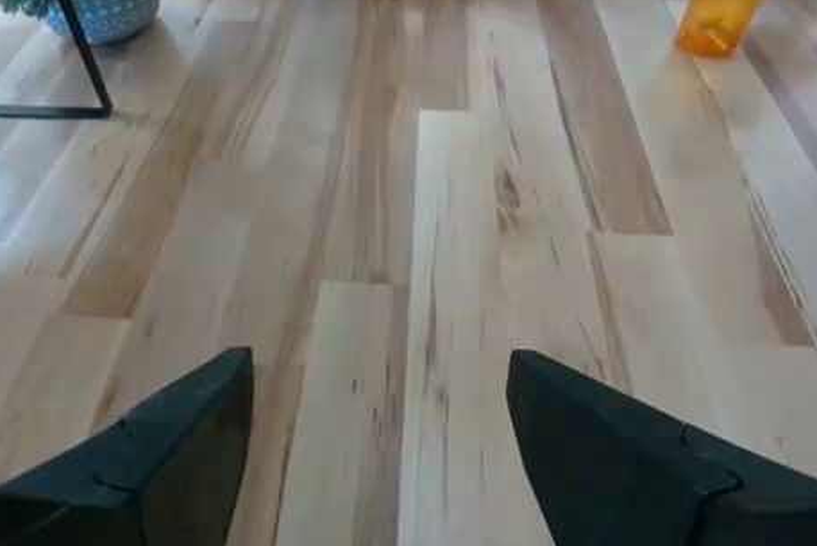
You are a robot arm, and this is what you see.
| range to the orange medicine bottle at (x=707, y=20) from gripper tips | 41.4 centimeters |
